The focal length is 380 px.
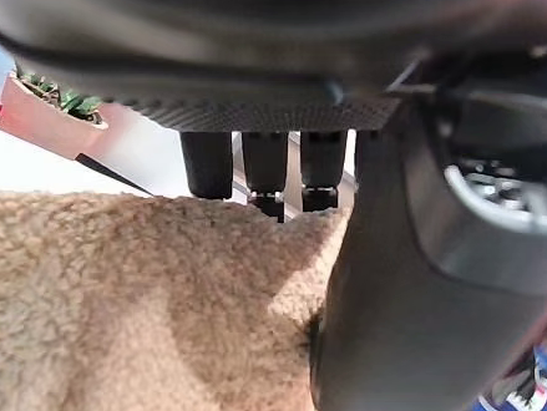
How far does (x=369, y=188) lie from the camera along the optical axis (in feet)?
0.228

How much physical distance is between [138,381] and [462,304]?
0.272ft

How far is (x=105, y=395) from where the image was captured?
0.097m

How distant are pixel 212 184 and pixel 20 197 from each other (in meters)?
0.055

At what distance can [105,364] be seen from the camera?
0.098 meters

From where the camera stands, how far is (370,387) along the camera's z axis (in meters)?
0.077

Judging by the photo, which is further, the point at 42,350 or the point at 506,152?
the point at 42,350

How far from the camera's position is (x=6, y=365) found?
9.0 cm

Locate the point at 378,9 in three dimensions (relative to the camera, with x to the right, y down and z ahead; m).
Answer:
(0.014, -0.025, 0.051)

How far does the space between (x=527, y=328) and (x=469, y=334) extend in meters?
0.011

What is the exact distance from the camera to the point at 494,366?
0.067 m

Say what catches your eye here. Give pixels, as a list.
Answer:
- fuzzy tan cloth (51,339)

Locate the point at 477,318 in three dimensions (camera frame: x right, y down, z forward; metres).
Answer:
(0.034, 0.019, 0.061)

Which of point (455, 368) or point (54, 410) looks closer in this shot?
point (455, 368)

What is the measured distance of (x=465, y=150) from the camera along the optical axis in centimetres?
5.7

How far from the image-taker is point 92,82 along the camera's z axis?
66 millimetres

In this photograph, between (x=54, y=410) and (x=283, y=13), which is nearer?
(x=283, y=13)

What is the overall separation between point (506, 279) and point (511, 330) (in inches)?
0.53
